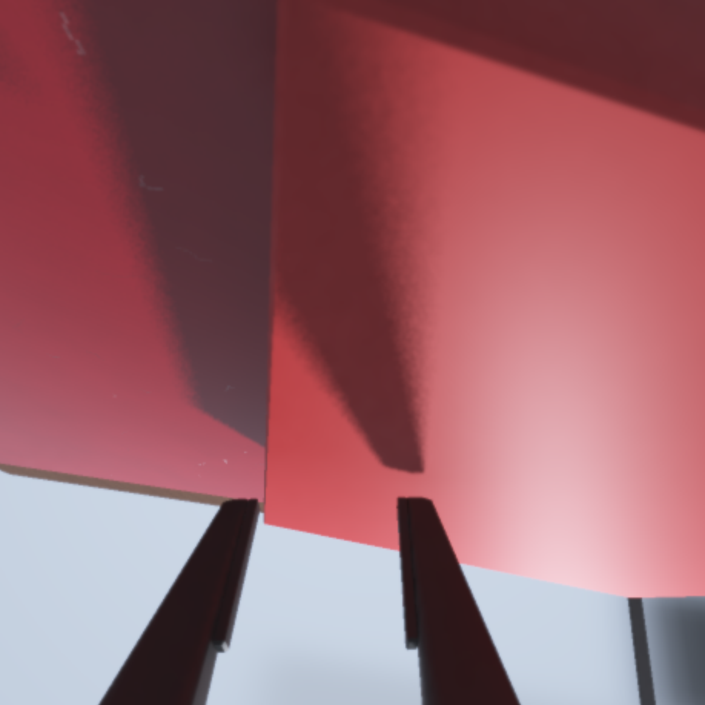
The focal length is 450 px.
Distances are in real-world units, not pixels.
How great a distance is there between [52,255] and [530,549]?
15.8 centimetres

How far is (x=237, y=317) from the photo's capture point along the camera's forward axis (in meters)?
0.112

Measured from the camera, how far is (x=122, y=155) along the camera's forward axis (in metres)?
0.077

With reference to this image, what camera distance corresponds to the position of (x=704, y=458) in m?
0.066

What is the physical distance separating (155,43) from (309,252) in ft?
0.132

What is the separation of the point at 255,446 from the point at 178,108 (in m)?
0.152

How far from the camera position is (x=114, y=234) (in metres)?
0.094

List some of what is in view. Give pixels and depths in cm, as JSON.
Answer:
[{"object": "box", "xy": [539, 258], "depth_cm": 3.9}]

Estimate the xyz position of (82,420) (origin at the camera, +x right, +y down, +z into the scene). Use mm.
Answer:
(-123, 31, 208)

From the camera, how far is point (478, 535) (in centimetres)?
13.9

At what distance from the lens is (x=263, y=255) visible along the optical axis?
0.091 m

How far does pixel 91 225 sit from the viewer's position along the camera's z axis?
0.304ft

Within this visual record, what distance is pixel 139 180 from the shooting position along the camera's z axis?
0.080 metres

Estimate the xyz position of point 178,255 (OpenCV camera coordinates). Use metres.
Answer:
(-0.036, -0.020, 0.096)

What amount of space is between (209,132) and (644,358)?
0.067m
